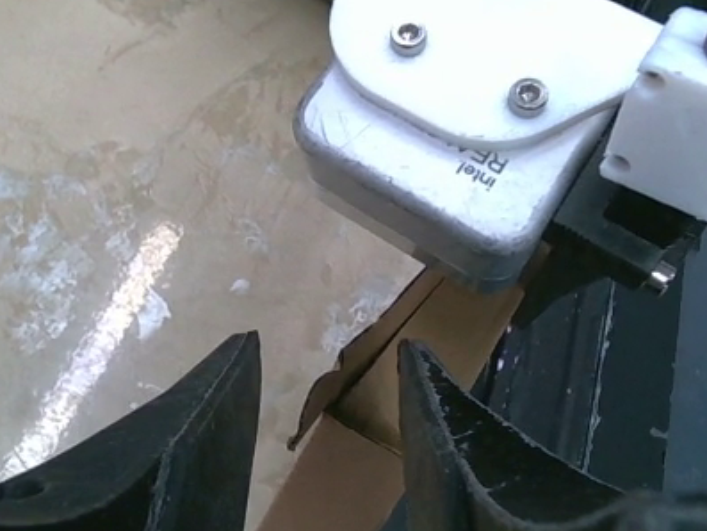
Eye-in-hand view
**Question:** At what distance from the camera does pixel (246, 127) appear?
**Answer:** ~412 millimetres

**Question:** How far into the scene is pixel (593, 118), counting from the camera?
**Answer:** ~96 millimetres

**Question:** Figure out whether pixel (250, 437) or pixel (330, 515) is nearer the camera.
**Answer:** pixel (250, 437)

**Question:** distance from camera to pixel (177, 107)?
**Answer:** ~401 millimetres

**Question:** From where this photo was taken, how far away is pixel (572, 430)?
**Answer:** ~388 millimetres

